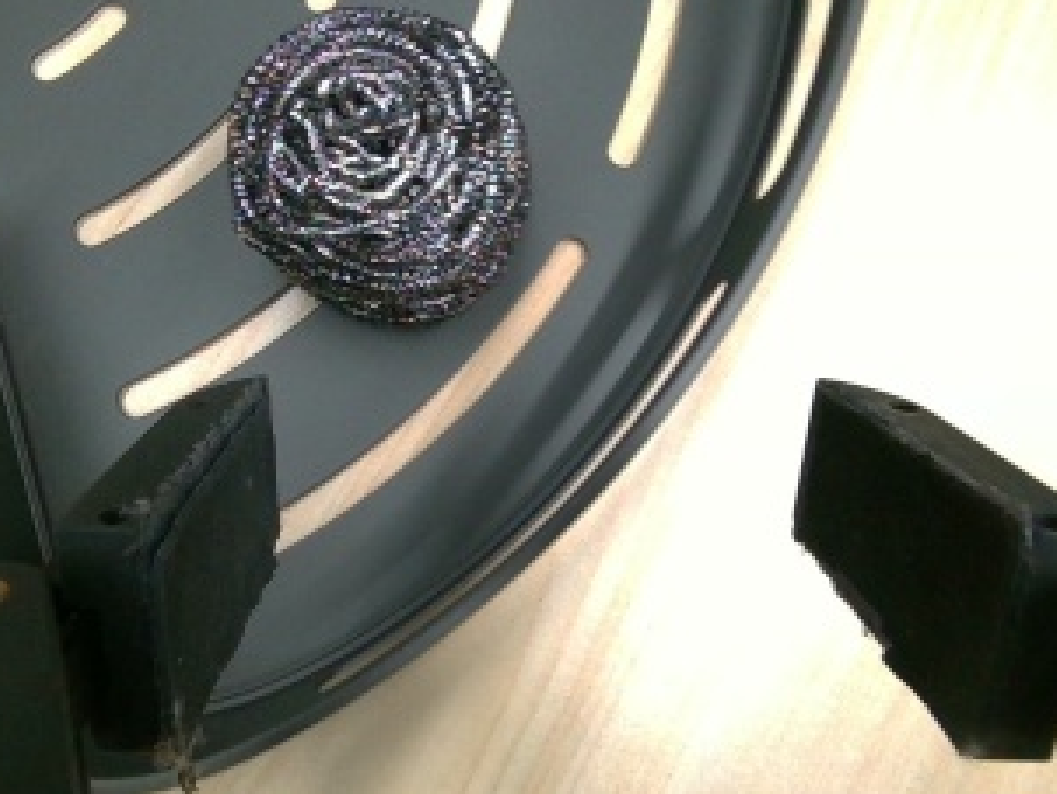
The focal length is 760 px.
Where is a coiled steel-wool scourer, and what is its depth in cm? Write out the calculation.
Pixel: (376, 127)
Edge pixels: (232, 166), (526, 166)
Size in the image = 526 - 232 = 294 px
True size ~ 5.4 cm
Depth = focal length * true size / size in the image = 760 * 5.4 / 294 = 14.0 cm
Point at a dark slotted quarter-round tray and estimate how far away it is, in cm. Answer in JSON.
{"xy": [463, 421], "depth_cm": 17.1}
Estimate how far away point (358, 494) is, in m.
0.169
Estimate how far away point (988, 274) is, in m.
0.181
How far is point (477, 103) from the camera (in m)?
0.140
